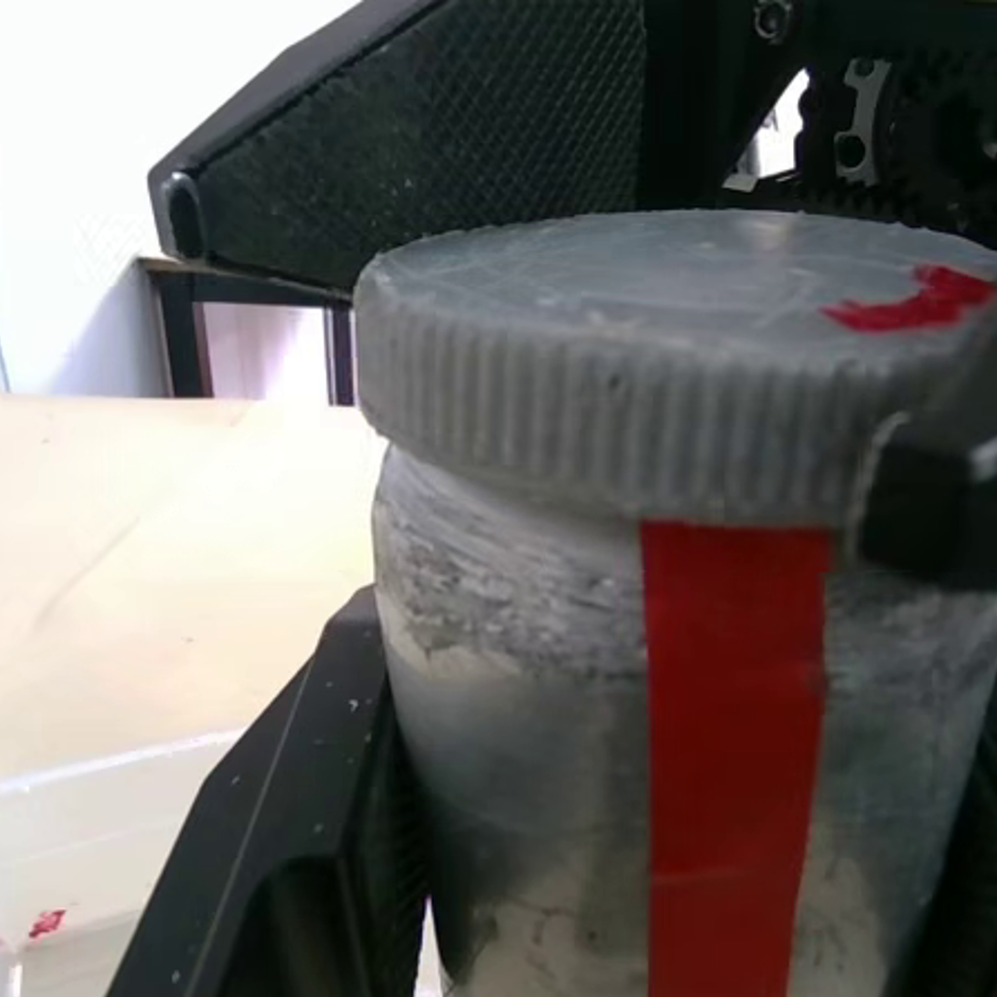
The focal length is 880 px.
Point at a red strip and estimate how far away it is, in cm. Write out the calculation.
Pixel: (732, 593)
Opposite edges: (651, 798), (812, 798)
Apparent size = 812 - 651 = 161 px
Actual size ~ 1.0 cm
Distance = focal length * actual size / apparent size = 880 * 1.0 / 161 = 5.5 cm
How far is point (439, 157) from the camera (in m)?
0.075
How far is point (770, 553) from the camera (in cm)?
5.3
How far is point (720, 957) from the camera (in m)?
0.061
